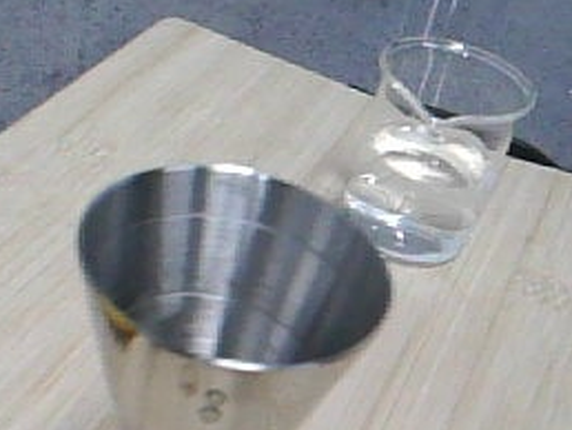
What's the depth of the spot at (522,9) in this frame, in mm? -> Around 622 mm
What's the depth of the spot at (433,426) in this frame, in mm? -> Around 308 mm
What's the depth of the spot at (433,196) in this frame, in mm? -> Around 362 mm
